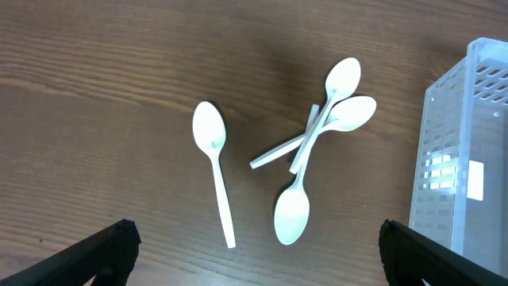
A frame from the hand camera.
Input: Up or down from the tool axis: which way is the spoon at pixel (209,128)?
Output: down
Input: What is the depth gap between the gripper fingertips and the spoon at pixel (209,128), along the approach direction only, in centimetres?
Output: 20.9
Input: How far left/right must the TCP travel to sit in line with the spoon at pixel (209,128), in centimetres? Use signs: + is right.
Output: -5.4
